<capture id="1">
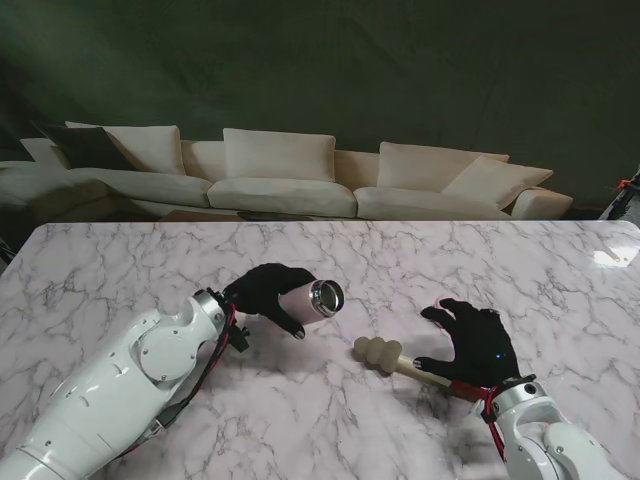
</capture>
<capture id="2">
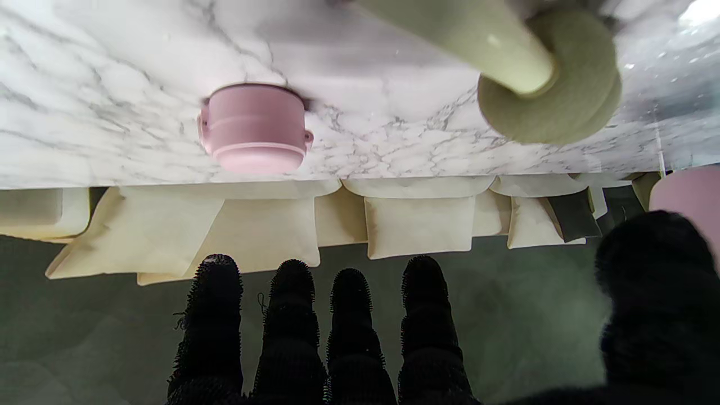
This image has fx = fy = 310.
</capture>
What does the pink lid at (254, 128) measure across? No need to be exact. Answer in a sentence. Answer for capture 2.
I'd put it at 3 inches.
